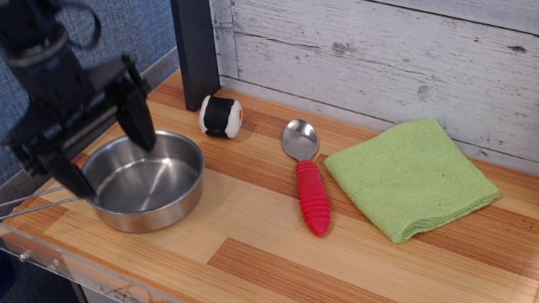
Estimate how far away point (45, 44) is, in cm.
34.6
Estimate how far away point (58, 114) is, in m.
0.377
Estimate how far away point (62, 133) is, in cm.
39.7
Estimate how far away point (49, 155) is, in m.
0.381
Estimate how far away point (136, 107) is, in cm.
41.2
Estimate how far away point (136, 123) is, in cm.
41.8
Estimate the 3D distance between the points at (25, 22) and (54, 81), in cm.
3.9
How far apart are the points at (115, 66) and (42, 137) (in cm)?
6.7
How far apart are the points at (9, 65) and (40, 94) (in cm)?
2.8
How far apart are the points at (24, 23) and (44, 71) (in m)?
0.030
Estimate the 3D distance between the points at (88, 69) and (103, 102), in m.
0.023
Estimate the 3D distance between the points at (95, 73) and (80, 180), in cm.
7.2
